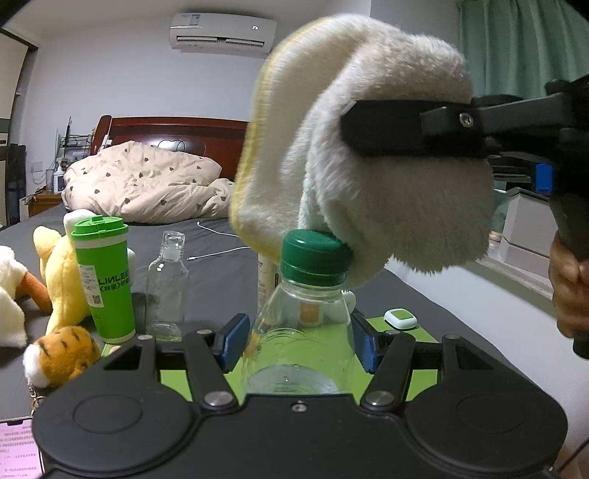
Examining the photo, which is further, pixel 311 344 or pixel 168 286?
pixel 168 286

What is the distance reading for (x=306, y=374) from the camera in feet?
0.374

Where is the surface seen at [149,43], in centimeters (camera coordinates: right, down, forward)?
(-122.8, -166.9, 162.5)

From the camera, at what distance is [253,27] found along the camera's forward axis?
167.5 cm

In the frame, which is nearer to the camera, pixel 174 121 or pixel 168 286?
pixel 168 286

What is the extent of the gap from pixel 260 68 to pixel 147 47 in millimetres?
1023

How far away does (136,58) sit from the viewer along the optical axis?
5.357 ft

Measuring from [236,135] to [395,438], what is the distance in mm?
2185

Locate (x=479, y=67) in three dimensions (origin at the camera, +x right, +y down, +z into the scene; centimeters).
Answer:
(94.6, -91.1, 96.4)

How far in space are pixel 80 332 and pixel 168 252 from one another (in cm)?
17.6

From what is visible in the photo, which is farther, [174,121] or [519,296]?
[174,121]

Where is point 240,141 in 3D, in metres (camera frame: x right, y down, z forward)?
(-0.424, -0.763, 2.014)

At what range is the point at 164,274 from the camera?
0.360 m

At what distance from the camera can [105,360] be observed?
70 mm

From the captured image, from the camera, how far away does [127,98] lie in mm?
1719

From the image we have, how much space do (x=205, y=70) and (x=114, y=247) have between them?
2138 mm

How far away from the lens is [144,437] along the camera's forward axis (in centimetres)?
3.9

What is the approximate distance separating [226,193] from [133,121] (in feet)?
4.267

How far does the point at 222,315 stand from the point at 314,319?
0.391m

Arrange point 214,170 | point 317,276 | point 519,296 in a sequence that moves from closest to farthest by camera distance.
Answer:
point 317,276 → point 519,296 → point 214,170

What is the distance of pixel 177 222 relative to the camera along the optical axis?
105.2cm

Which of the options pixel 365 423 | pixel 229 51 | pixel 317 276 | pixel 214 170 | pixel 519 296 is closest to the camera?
pixel 365 423

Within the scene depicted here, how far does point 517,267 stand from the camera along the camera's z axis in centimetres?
39.0
